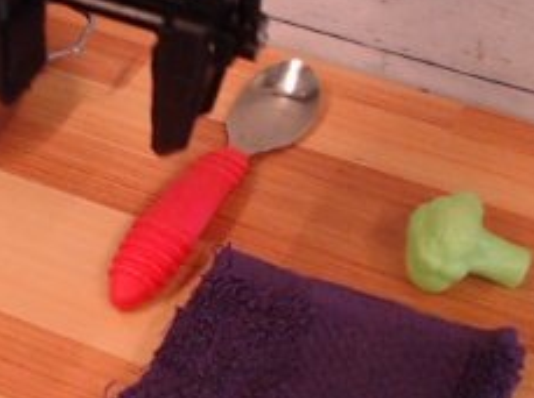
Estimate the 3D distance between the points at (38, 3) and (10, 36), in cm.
1.8
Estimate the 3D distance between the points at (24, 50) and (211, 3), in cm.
7.6
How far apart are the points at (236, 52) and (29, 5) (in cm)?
7.3
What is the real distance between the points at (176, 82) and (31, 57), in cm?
6.6
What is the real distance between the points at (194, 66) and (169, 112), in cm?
2.1
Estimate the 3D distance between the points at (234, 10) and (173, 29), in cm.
2.0
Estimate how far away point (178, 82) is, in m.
0.398
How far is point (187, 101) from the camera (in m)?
0.401
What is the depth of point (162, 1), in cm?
39.6
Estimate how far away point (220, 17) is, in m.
0.388
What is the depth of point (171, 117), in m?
0.409
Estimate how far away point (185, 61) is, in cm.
39.1
